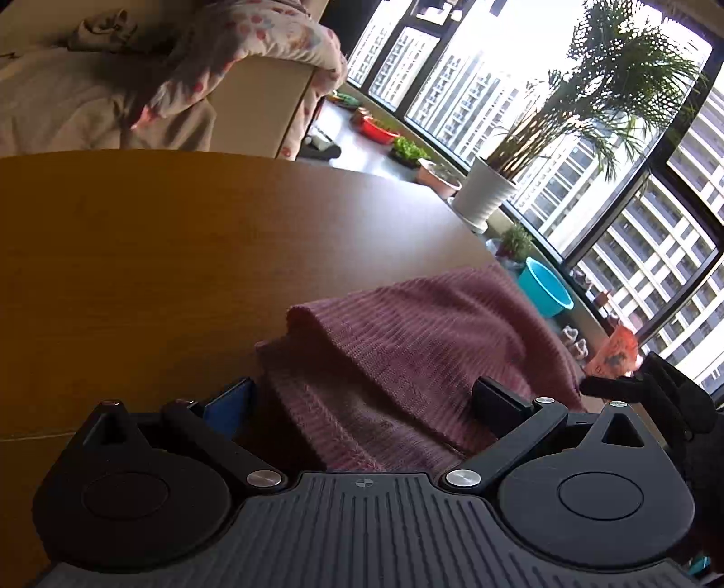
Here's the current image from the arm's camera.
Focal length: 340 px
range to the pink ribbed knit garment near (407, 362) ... 137 millimeters.
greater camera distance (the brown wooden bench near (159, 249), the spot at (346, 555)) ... The brown wooden bench near (159, 249).
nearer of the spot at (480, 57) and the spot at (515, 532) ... The spot at (515, 532).
